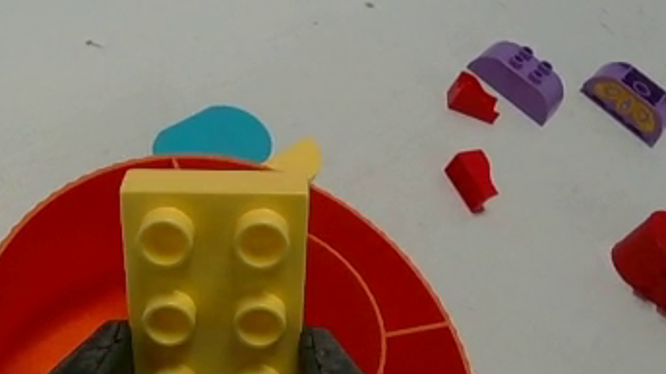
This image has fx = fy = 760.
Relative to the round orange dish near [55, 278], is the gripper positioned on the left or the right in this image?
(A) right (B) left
(A)
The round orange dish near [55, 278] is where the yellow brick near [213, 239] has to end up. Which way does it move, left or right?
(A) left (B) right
(A)
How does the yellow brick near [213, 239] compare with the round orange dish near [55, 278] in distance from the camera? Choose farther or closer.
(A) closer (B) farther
(A)
